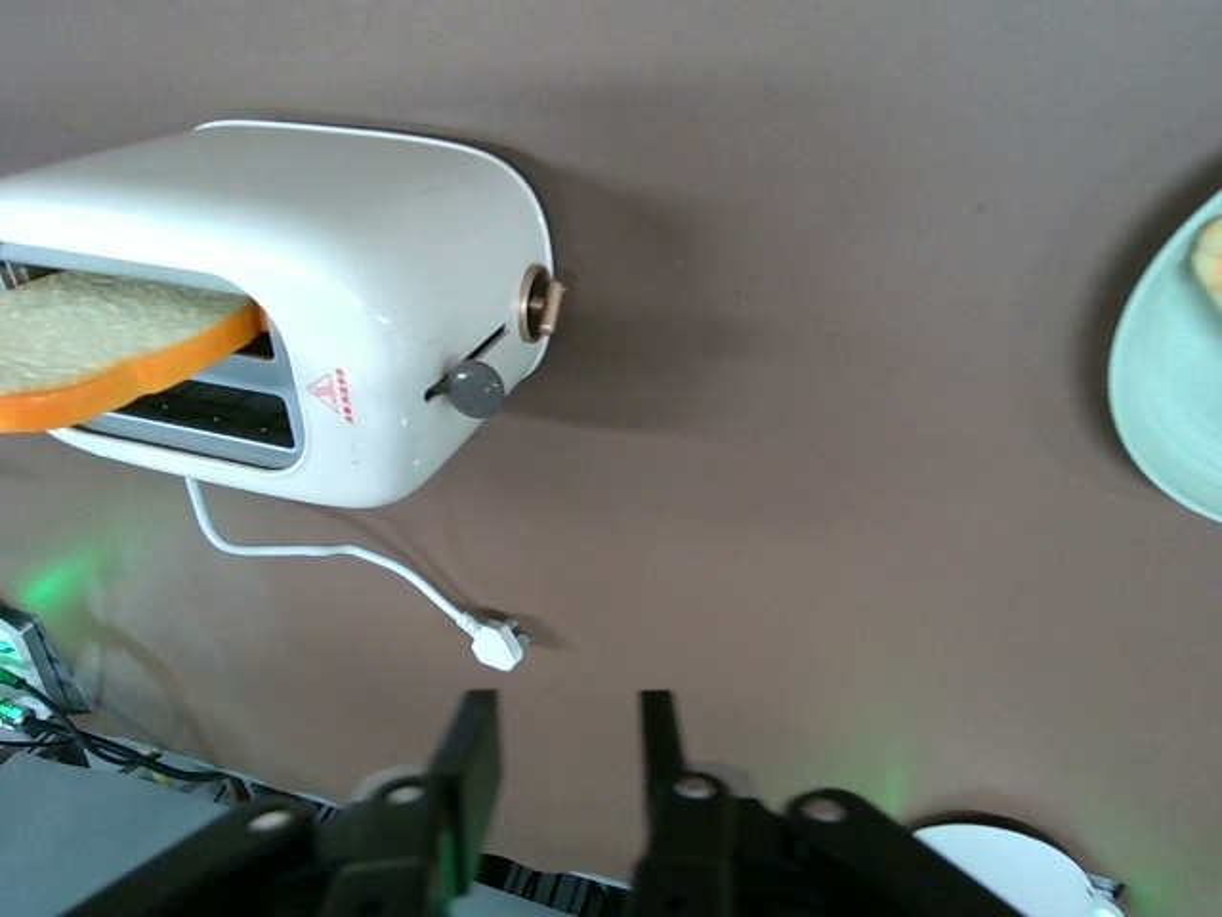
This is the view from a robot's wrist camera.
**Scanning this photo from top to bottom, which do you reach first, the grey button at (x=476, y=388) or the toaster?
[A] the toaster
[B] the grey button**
[A] the toaster

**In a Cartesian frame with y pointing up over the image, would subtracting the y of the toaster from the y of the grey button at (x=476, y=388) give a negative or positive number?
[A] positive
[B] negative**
[B] negative

